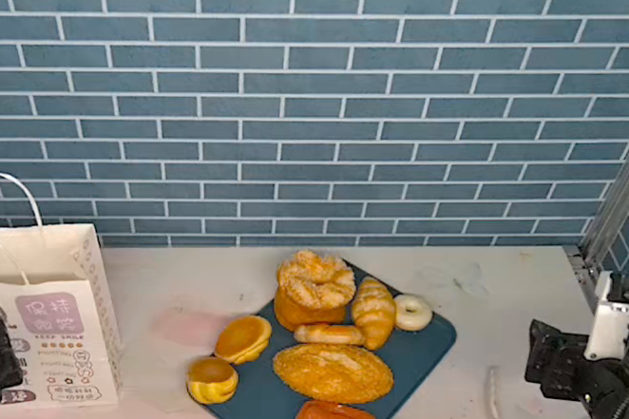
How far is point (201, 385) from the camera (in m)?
0.997
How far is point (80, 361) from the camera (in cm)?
95.5
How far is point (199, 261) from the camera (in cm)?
123.3
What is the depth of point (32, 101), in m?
1.063
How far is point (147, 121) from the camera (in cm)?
110.1
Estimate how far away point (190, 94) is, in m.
1.038
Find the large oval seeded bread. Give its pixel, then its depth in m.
(304, 371), 1.019 m
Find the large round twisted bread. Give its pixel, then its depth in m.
(305, 276), 1.120 m
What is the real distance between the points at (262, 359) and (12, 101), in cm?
54.7
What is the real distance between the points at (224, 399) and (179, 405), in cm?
8.2
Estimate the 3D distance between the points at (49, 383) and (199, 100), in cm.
47.6
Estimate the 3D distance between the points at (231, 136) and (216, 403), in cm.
42.6
